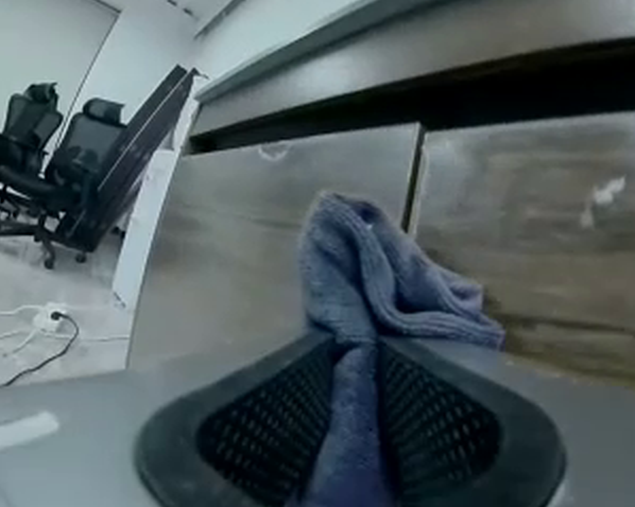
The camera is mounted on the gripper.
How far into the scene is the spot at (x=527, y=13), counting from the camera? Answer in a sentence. The image puts the spot at (x=527, y=13) at a depth of 8.7 cm.
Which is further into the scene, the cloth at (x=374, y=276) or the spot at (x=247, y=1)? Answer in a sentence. Between the cloth at (x=374, y=276) and the spot at (x=247, y=1), the more distant from the lens is the spot at (x=247, y=1).
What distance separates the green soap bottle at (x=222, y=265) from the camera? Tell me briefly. There isn't a green soap bottle in this view.
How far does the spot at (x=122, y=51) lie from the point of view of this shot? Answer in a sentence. The camera sees the spot at (x=122, y=51) at a depth of 270.4 cm.
